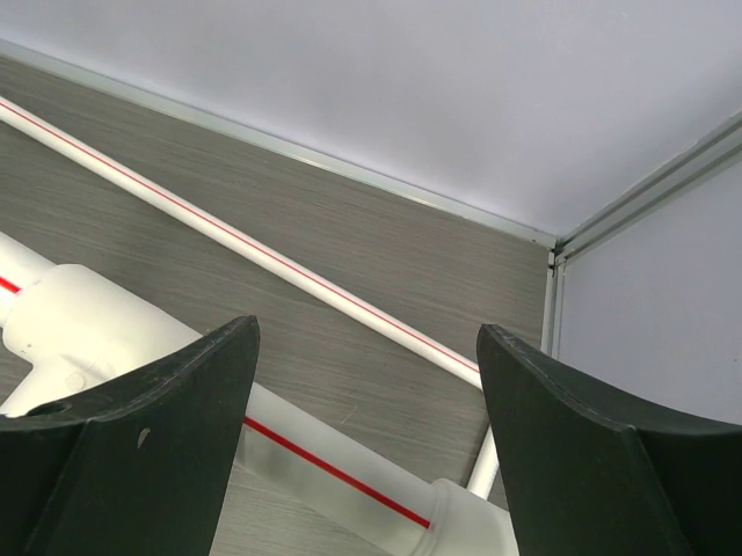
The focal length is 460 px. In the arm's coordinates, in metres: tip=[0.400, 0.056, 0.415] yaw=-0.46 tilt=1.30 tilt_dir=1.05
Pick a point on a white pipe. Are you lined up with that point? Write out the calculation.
White pipe: pixel (84, 330)
Going straight down, the gripper lands at: (285, 434)
Gap right in the image: about -0.085 m
Gap up in the image: about -0.005 m (measured parallel to the ground, though from here the point appears above the landing spot)
Image right, in the arm's axes = (cos(yaw), sin(yaw)) = (cos(-0.46), sin(-0.46)) = (0.896, -0.444)
Image up, in the arm's axes = (-sin(yaw), cos(yaw)) = (0.444, 0.896)
Move = gap right * image right + gap up * image up = -0.085 * (0.896, -0.444) + (-0.005) * (0.444, 0.896) = (-0.078, 0.033) m
New position = tip + move = (0.400, 0.056) + (-0.078, 0.033) = (0.322, 0.089) m
Length of the move = sqrt((-0.078)^2 + 0.033^2) = 0.085 m
Lined up (within 0.02 m)? 0.085 >= 0.02, so no
